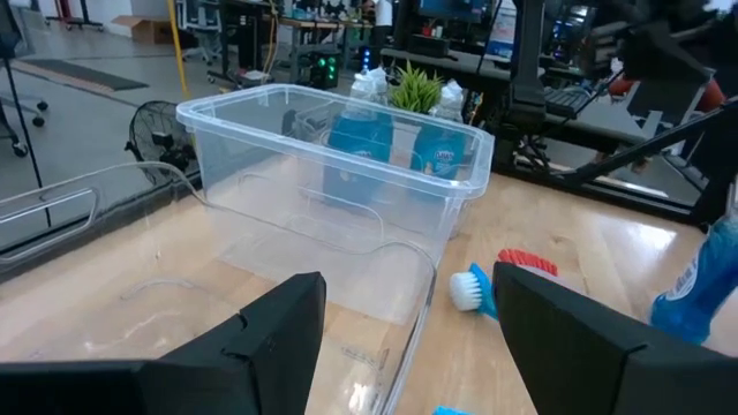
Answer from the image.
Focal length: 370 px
Operator: At what distance from the camera does pixel (233, 30) appear? A rough figure will do. Reply in plain English.
Robot: It's 392 centimetres away.
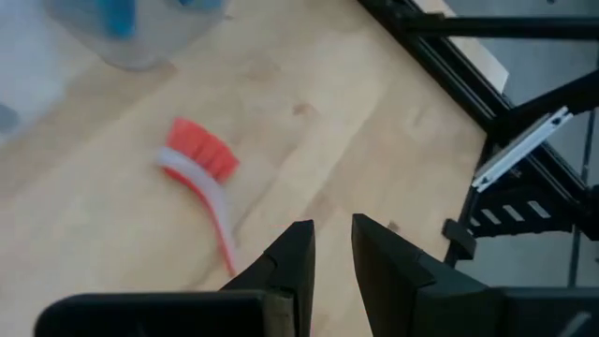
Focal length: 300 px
Operator: At what distance from the camera does pixel (142, 39) appear? A rough figure will do. Reply in plain English.
Robot: It's 30 centimetres away.
